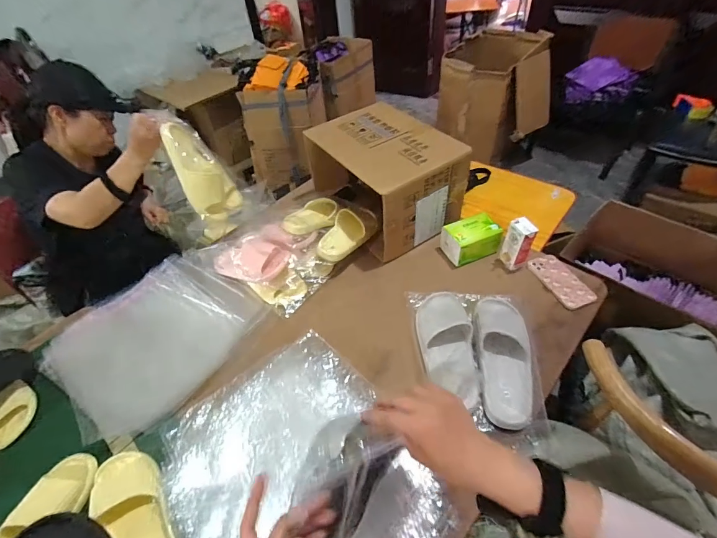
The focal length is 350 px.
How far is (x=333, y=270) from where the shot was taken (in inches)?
36.73

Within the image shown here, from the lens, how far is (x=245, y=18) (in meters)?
2.139

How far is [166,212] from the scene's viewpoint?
1221mm

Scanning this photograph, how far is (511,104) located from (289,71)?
1.125 m

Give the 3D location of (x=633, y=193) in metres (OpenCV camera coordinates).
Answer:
(1.447, -0.397, 1.837)

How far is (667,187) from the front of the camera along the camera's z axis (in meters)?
1.724

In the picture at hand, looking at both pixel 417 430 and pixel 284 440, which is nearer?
pixel 417 430

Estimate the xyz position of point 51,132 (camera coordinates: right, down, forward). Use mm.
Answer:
(-806, -358, 916)

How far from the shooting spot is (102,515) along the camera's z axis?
0.559 m

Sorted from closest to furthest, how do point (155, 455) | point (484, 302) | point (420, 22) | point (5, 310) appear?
1. point (155, 455)
2. point (484, 302)
3. point (5, 310)
4. point (420, 22)

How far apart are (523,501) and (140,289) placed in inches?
37.91

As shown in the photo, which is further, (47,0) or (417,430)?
(47,0)

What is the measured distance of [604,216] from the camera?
1192mm

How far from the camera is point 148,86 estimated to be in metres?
2.002

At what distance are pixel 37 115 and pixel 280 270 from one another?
29.28 inches

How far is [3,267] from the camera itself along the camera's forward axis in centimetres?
99.3

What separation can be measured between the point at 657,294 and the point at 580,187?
1.071 metres

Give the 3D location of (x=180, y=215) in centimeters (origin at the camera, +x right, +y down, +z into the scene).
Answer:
(-63.8, -19.3, 125.1)

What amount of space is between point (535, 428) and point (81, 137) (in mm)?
1280

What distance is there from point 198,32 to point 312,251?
1.893 meters

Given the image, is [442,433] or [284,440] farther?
[284,440]

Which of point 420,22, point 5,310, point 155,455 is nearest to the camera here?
point 155,455

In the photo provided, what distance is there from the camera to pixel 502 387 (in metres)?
0.678
